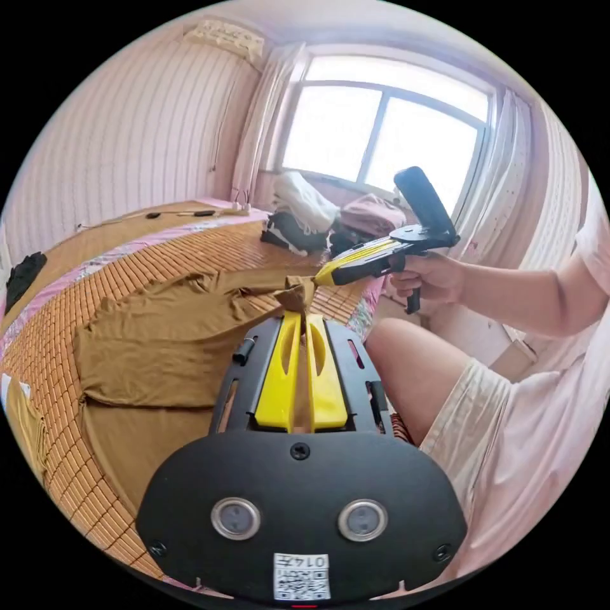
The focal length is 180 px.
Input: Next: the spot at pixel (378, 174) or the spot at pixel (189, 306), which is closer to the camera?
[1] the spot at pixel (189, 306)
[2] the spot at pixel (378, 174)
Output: 1
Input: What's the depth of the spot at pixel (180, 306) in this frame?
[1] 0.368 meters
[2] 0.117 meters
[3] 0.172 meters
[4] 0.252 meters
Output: 1
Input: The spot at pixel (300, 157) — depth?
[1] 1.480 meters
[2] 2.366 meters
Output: 1
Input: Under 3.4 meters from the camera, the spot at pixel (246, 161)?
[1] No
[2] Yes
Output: 2
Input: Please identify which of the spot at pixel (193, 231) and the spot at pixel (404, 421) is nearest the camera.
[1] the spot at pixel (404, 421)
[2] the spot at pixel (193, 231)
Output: 1
